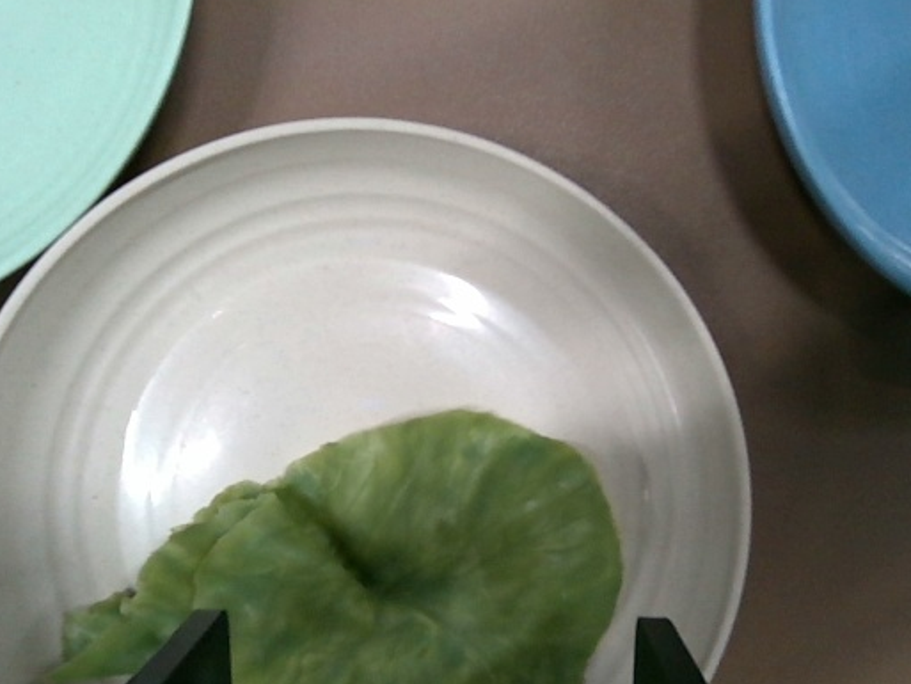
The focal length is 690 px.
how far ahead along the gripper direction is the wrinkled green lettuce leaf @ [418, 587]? It's 1.5 centimetres.
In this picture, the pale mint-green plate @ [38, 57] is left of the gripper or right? Left, judging by the image.
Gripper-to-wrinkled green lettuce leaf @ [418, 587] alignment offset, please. About 0.5 centimetres left and 1.0 centimetres up.
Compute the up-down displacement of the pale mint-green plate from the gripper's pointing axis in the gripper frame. Just 14.6 centimetres up.
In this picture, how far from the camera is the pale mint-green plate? Roughly 17.4 centimetres from the viewpoint.
